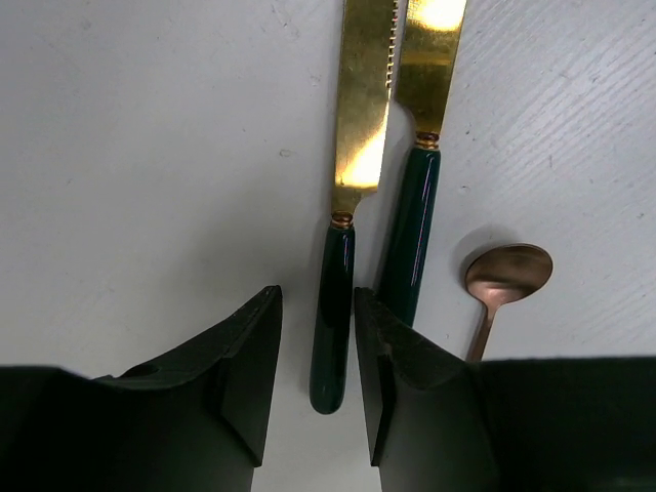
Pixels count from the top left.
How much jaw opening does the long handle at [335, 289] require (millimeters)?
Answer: 12 millimeters
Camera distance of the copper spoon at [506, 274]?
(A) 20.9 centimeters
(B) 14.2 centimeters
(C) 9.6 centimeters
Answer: (B) 14.2 centimeters
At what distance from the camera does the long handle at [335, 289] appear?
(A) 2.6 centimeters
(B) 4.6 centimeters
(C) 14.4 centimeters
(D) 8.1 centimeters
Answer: (C) 14.4 centimeters
